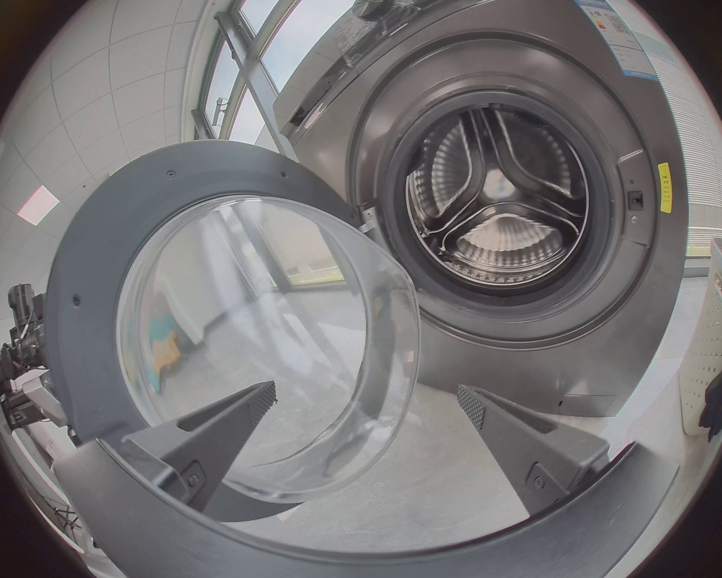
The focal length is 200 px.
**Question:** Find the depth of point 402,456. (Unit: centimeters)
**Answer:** The depth is 39.1 cm.

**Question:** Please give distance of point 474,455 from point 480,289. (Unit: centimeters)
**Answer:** ~37.6 cm

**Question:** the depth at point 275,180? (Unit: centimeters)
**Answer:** I'd estimate 20.0 cm.

